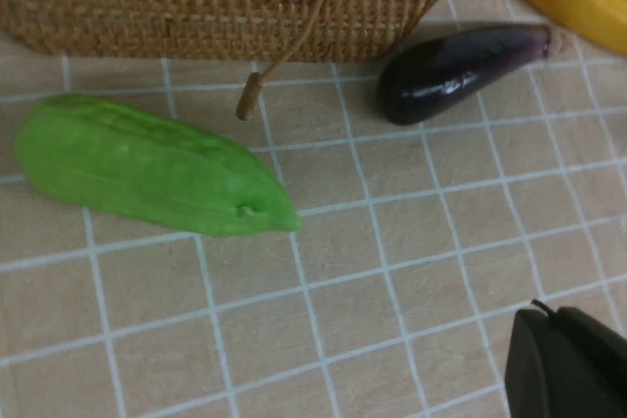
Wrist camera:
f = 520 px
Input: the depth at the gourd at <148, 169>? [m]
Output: 0.227 metres
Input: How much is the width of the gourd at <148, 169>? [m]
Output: 0.048 metres
